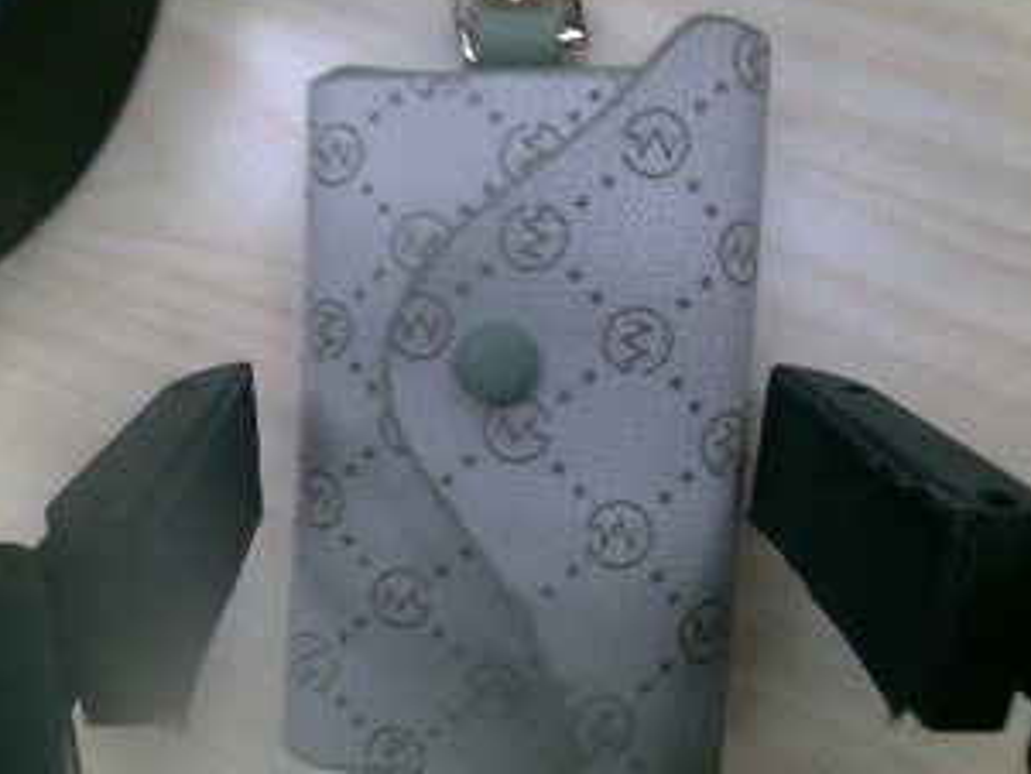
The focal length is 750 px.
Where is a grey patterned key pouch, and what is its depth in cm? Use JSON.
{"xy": [536, 238], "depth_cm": 9.2}
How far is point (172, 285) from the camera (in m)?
0.129
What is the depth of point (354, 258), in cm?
10.2
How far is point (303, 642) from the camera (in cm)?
11.0
